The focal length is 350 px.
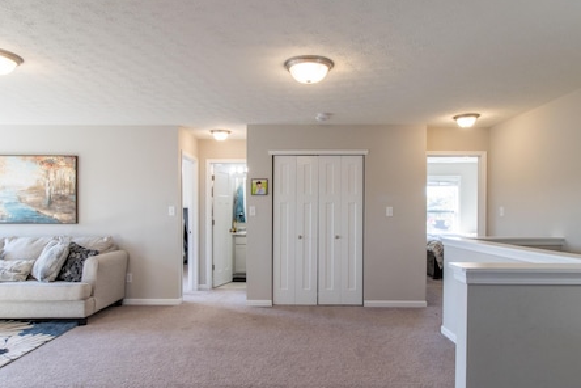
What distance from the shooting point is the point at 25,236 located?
14.7 ft

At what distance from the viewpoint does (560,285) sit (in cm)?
158

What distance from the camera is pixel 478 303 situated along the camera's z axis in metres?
1.56

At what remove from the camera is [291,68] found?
8.91 ft

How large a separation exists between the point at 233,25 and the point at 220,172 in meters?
3.78

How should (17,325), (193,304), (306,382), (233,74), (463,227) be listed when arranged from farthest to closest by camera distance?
1. (463,227)
2. (193,304)
3. (17,325)
4. (233,74)
5. (306,382)

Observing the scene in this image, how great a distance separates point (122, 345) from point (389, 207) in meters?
3.37

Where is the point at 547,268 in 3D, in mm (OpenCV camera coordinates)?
(1157, 337, 1584)

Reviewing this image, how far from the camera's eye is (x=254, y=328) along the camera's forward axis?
361cm

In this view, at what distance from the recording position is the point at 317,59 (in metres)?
2.60

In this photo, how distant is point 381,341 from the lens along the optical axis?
3.27m

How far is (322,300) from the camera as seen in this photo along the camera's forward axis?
4.52m

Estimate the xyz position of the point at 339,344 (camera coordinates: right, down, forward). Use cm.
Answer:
(45, 139, 319)

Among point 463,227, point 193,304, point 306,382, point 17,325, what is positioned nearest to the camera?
point 306,382

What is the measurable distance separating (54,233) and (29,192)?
62cm

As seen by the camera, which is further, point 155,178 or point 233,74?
point 155,178

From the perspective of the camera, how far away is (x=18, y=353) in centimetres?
291

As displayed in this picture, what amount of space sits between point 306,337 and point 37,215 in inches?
149

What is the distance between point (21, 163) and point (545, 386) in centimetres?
565

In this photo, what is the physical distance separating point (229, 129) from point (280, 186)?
1.07m

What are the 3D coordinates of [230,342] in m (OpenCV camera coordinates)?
(-0.55, 1.39, 3.20)

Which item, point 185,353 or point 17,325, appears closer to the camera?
point 185,353

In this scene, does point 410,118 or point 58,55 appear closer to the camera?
point 58,55
